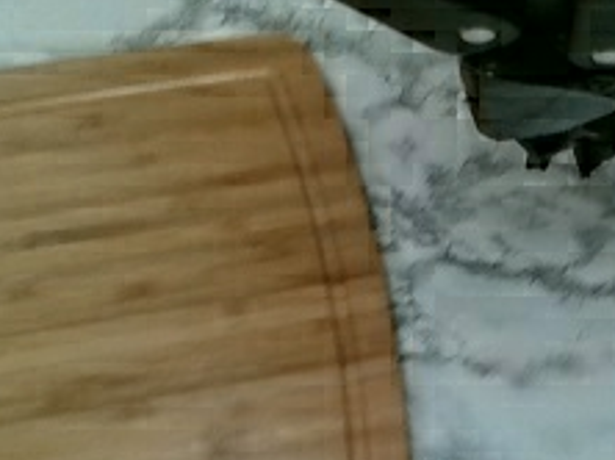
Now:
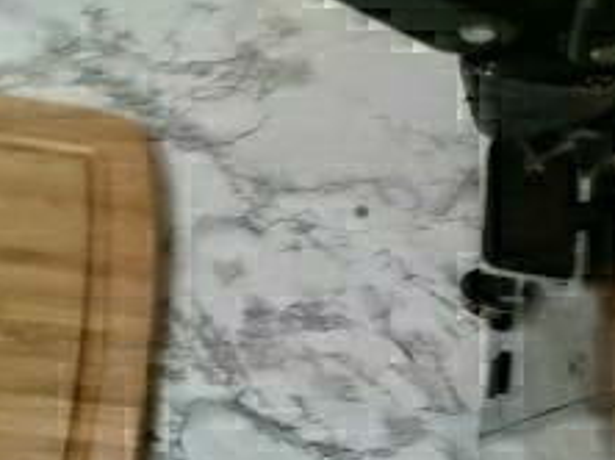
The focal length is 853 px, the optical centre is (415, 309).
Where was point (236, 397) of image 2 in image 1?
[446, 251]
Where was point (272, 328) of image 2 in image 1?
[455, 186]
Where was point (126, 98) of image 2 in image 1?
[268, 25]
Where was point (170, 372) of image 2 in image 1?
[385, 247]
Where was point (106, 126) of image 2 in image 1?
[269, 49]
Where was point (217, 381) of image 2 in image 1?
[425, 243]
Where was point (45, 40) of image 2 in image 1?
out of view
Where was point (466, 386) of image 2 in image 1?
out of view
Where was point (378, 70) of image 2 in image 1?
out of view
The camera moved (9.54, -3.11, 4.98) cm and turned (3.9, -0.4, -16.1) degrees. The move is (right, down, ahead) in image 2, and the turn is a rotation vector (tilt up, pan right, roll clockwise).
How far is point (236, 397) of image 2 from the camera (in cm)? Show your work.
In image 1: (446, 251)
Lens distortion: small
Corrected for the turn = (446, 251) rotated by (-3.9, 0.4, 16.1) degrees = (459, 320)
Disparity in x = 459 - 236 = 223 px
Pixels from centre = 459 - 415 = 44 px
Depth = (focal length × move right - pixels from centre × move ahead) / disparity = (853 × 9.54 - 44 × 4.98) / 223 = (8137.62 - 219.12) / 223 = 7918.5 / 223 = 35.5 cm
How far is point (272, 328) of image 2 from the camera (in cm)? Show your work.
In image 1: (455, 186)
Lens distortion: small
Corrected for the turn = (455, 186) rotated by (-3.9, 0.4, 16.1) degrees = (485, 261)
Disparity in x = 485 - 272 = 213 px
Pixels from centre = 485 - 415 = 70 px
Depth = (focal length × move right - pixels from centre × move ahead) / disparity = (853 × 9.54 - 70 × 4.98) / 213 = (8137.62 - 348.6) / 213 = 7789.02 / 213 = 36.6 cm
